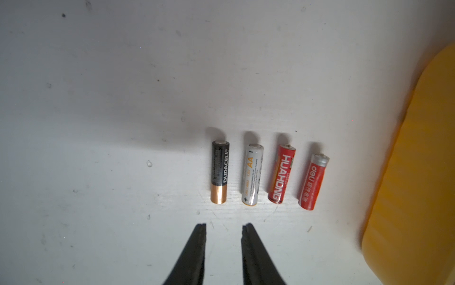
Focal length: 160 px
sideways offset the black-and-copper battery located at (220, 145) vs gripper
Measure in centimeters.
0.4 left
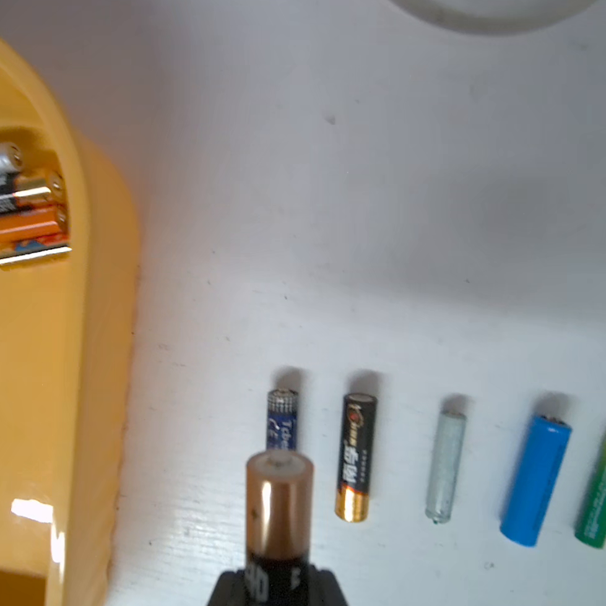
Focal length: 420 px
sideways offset the dark blue battery located at (284, 399) vs gripper
Measure in centimeters.
0.5 right
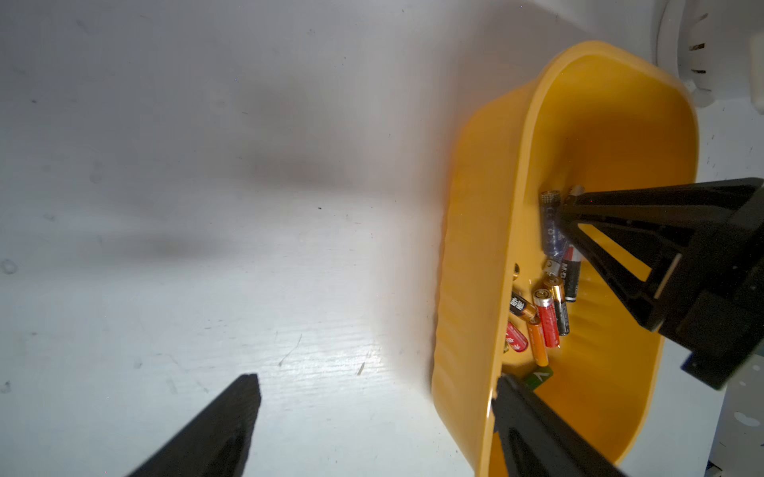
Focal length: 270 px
sideways offset the yellow storage box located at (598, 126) vs gripper
Measure in centimeters.
16.5 right
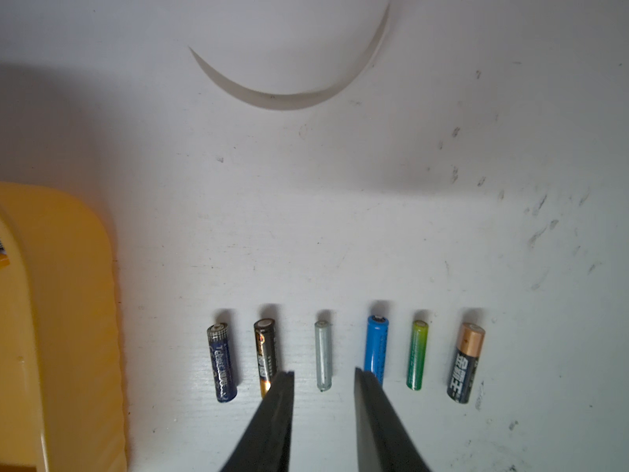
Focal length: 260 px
sideways offset the black-and-copper battery located at (471, 331) vs gripper
Measure in centimeters.
9.8 right
